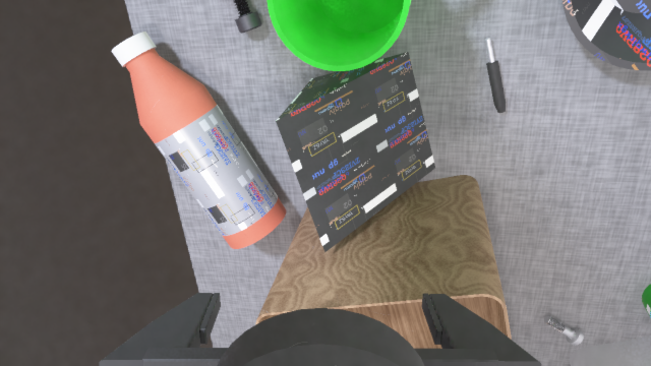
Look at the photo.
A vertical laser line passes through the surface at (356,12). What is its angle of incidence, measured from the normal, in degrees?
0°.

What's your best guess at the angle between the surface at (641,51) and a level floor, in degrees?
48°.

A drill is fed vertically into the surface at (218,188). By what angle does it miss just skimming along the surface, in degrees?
72°.

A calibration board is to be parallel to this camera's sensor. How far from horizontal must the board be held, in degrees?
30°.

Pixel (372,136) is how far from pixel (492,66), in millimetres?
100 millimetres.

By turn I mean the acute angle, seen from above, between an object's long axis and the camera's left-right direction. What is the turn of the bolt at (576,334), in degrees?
31°.

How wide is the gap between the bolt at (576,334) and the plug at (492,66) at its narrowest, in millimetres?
207 millimetres.

